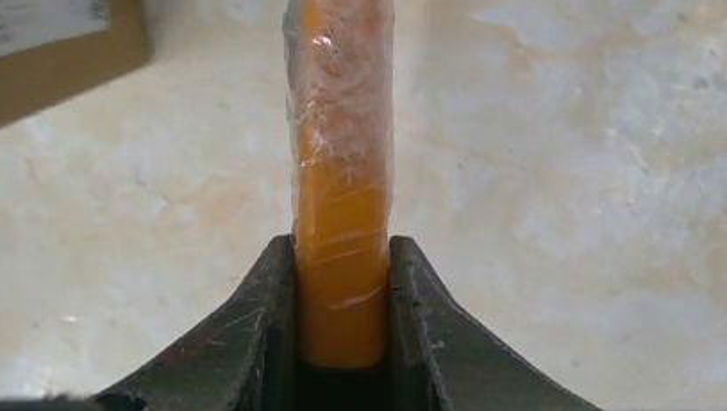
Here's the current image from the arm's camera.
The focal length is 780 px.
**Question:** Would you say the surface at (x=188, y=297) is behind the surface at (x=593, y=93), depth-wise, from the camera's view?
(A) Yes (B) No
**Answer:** A

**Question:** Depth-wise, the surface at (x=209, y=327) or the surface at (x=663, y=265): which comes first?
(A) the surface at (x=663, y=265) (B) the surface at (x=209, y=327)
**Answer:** B

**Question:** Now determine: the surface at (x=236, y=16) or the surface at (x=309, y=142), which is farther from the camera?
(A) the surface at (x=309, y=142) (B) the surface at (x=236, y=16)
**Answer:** B

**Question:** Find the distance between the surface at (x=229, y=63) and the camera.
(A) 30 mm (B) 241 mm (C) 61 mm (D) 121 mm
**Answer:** B

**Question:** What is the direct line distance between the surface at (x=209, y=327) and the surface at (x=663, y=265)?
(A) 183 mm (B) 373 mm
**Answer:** A

